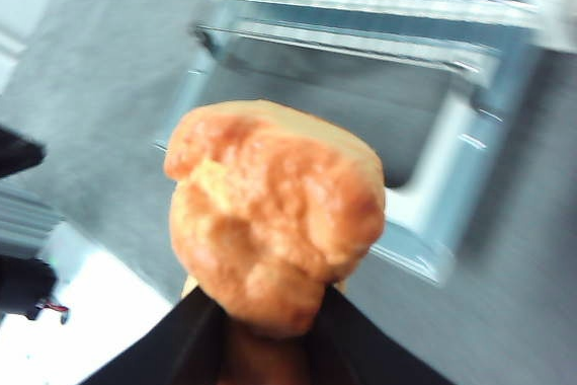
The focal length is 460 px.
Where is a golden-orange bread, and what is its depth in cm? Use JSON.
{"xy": [276, 211], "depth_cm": 9.1}
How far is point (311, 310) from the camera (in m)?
0.090
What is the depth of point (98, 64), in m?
0.637
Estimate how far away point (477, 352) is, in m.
0.277
